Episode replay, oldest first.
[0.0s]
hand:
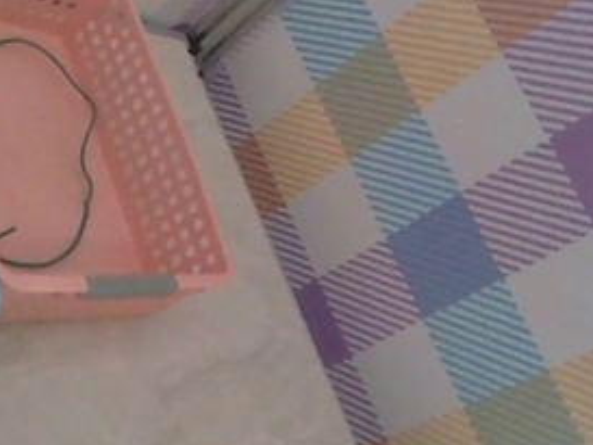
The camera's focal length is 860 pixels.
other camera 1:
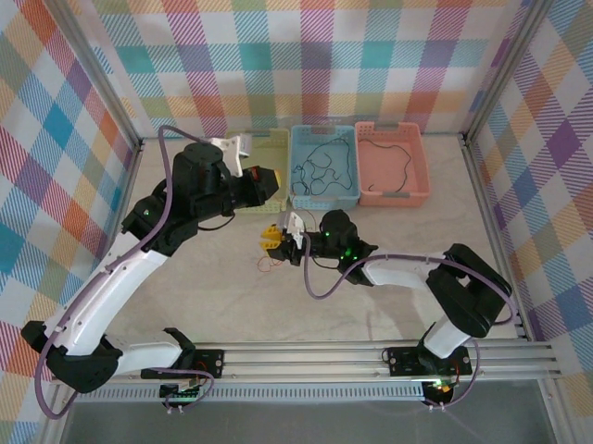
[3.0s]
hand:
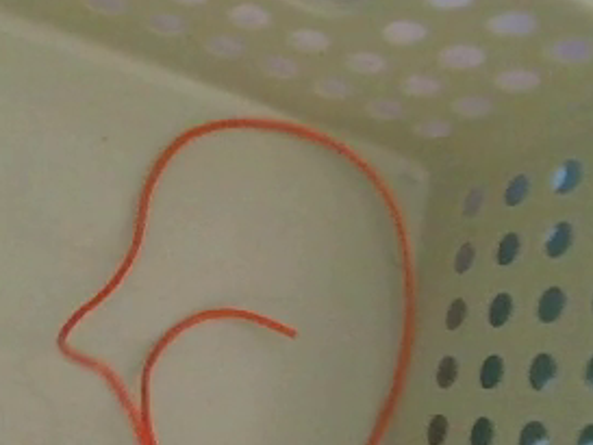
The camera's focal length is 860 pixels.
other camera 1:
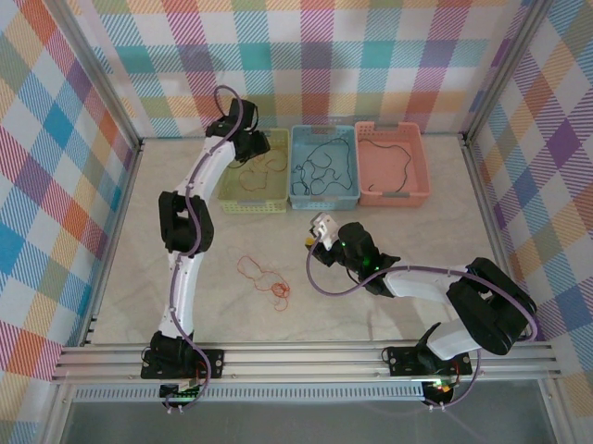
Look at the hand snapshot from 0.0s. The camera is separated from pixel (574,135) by 0.747 meters.
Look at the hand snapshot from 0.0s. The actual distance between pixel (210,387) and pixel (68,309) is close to 0.156 meters.
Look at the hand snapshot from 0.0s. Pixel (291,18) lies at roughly 0.915 meters from the camera.
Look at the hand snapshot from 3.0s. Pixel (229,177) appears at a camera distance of 0.217 meters.
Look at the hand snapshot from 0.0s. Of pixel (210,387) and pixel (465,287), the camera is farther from pixel (465,287).
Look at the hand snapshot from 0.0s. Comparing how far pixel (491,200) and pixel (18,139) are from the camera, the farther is pixel (491,200).
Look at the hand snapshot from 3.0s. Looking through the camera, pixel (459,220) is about 0.226 meters away.
